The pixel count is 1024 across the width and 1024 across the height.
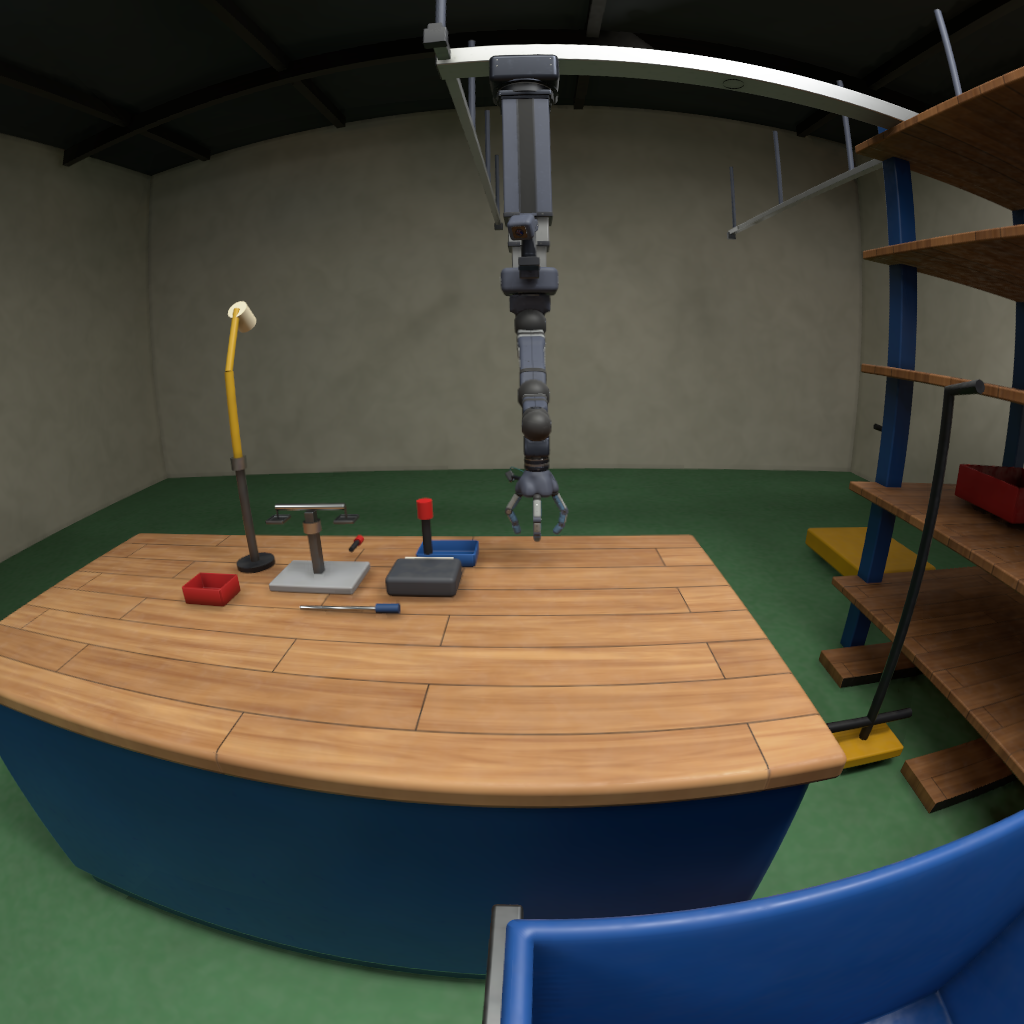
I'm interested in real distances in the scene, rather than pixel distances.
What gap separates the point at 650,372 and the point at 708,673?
516.9 centimetres

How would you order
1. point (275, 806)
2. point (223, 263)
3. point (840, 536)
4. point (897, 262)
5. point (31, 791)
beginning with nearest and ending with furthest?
point (275, 806) < point (31, 791) < point (897, 262) < point (840, 536) < point (223, 263)

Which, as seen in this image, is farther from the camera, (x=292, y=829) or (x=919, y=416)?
(x=919, y=416)

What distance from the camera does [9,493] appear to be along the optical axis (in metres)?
3.45

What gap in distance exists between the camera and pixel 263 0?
7.174 ft

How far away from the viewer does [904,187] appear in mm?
1521

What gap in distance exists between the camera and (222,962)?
0.89m

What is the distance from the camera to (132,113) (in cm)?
315.4

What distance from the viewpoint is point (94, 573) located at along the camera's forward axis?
4.045 feet

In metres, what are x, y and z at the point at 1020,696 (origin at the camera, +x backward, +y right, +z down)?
(-1.153, 1.775, 0.644)

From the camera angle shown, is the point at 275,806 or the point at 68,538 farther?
the point at 68,538

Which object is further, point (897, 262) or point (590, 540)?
point (897, 262)

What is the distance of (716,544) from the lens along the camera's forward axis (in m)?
3.66

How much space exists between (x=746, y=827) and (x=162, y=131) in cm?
677.2

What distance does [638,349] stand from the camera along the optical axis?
17.938ft

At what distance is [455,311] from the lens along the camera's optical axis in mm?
5422

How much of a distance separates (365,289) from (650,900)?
590.3 cm

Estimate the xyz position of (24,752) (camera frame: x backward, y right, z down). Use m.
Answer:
(-0.772, -1.146, 0.565)

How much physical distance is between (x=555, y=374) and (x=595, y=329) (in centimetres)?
66.2

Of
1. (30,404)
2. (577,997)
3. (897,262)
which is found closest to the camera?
(577,997)

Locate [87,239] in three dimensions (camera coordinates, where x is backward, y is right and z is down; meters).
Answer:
(-4.060, -4.814, -3.090)

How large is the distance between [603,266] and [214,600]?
5.27 metres

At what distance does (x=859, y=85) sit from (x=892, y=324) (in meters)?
3.49
